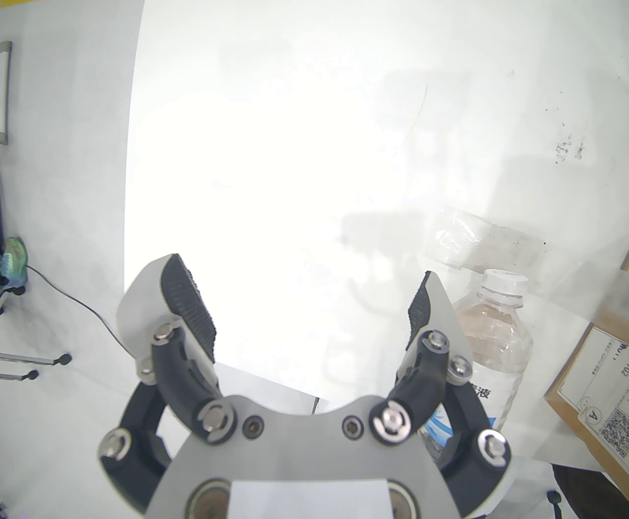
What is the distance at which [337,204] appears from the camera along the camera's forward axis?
219 millimetres

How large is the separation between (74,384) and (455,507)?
2.088 meters

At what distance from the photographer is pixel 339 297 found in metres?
0.241

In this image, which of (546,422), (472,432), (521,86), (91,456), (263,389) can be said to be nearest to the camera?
(472,432)

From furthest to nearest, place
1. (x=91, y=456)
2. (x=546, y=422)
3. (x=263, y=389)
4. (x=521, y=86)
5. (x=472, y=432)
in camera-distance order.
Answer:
(x=91, y=456)
(x=263, y=389)
(x=546, y=422)
(x=521, y=86)
(x=472, y=432)

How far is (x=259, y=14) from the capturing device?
190mm

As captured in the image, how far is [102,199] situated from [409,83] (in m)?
1.270

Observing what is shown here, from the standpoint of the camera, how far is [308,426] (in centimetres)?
5.5

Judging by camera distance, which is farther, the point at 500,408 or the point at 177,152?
the point at 177,152

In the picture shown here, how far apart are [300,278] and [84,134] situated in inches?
51.39

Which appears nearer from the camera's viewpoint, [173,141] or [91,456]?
[173,141]

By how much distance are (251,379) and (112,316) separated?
0.772 meters

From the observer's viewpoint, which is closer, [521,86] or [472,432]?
[472,432]

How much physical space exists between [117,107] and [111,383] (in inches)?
55.79

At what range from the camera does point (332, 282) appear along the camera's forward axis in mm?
239

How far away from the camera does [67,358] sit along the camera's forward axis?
1.286 metres

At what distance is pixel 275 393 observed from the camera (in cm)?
103.5

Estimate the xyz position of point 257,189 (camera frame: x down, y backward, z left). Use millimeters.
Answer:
(-71, -230, 47)

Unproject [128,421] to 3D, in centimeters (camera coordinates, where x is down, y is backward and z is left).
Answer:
(4.9, -6.7, 5.4)

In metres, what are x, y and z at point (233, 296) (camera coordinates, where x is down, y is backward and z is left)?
(0.039, -0.265, 0.081)

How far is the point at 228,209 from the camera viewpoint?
0.790 ft

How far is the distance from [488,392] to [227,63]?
353 mm

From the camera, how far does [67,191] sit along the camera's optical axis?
1.013 m
